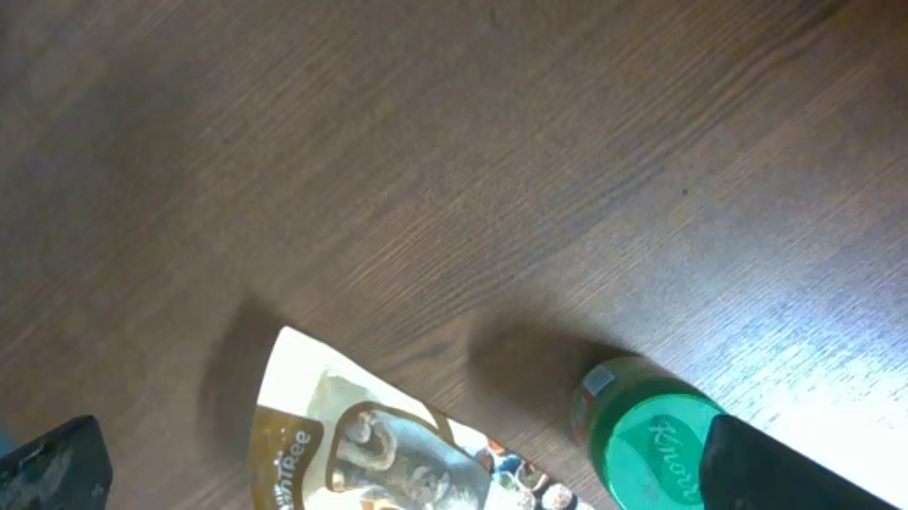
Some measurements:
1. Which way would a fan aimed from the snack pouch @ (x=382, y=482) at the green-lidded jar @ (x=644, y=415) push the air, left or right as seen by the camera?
Right.
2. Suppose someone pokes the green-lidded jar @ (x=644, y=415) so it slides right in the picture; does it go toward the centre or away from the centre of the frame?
Away from the centre.
